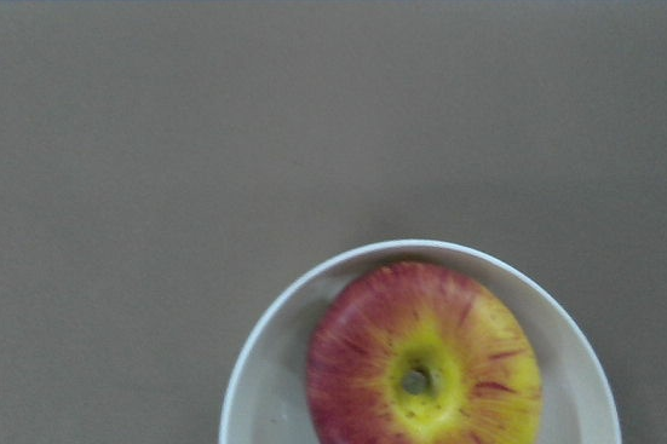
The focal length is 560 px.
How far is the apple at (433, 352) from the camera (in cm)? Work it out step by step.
True size ≈ 7.1 cm
Opposite edges: (308, 352), (533, 352)
Size in the image = 533 − 308 = 225 px
Distance = focal length × true size ÷ size in the image = 560 × 7.1 ÷ 225 = 17.7 cm
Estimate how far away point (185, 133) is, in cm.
22.2
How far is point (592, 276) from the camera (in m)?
0.222
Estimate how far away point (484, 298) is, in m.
0.179
